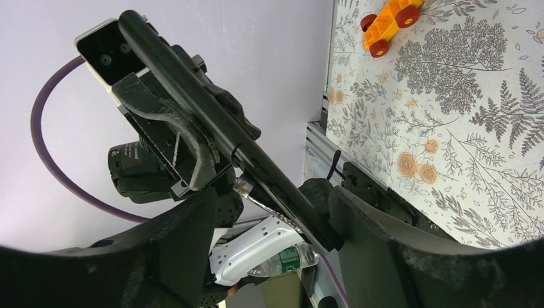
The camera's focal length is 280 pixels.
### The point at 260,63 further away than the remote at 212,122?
Yes

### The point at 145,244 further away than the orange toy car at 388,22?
No

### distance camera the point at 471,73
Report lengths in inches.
About 12.0 in.

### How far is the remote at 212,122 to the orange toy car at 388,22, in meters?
My estimate is 0.371 m.

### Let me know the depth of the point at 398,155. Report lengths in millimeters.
About 435 mm from the camera.

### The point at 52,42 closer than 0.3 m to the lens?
No

